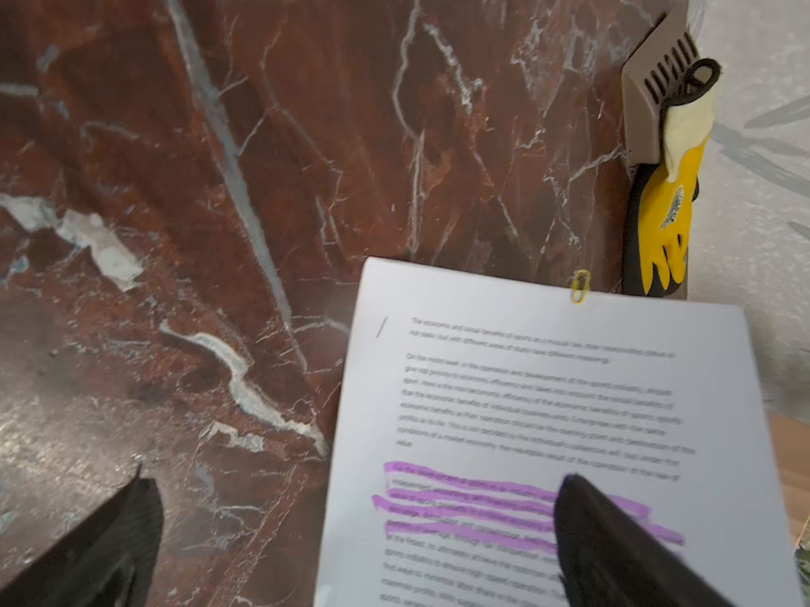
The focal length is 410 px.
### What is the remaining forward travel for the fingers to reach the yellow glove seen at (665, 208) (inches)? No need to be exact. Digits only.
12

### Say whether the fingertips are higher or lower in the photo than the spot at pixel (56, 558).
higher

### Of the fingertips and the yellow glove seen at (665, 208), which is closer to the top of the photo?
the yellow glove seen at (665, 208)

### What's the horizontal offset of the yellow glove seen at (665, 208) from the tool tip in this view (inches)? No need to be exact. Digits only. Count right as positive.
11

